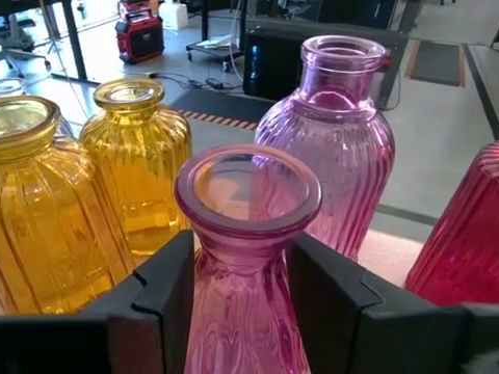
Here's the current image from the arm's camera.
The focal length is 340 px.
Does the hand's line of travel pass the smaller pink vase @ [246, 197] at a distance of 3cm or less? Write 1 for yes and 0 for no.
1
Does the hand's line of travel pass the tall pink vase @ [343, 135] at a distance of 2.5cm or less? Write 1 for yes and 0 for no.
0
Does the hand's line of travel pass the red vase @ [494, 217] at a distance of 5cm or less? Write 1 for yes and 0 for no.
0
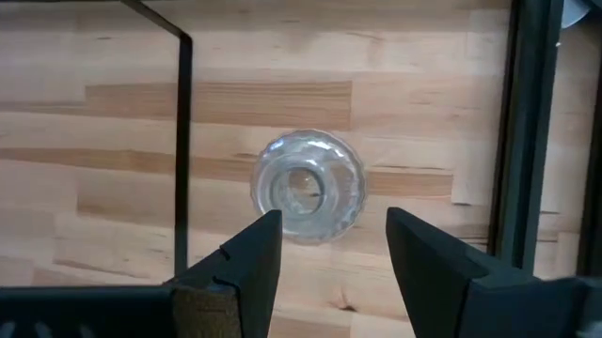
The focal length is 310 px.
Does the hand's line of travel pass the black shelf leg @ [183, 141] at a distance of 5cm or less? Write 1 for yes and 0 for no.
0
